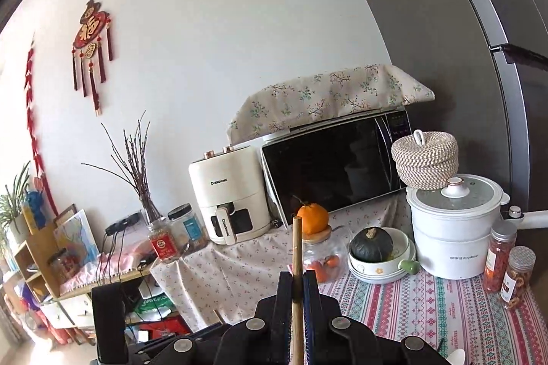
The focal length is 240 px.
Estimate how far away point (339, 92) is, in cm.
55.3
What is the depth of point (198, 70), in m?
0.760
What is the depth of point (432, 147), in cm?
43.0
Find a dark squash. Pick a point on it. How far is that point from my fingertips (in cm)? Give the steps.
Where the fingertips would meet: at (300, 282), depth: about 12.9 cm
Dark squash: at (372, 245), depth: about 51.2 cm
Ahead = object depth - fingertip depth = 51.2 - 12.9 = 38.3 cm
Right of the fingertips: about 16.5 cm
Down from the fingertips: about 2.4 cm
Distance = sqrt(ahead^2 + right^2 + down^2) = sqrt(38.3^2 + 16.5^2 + 2.4^2) = 41.8 cm
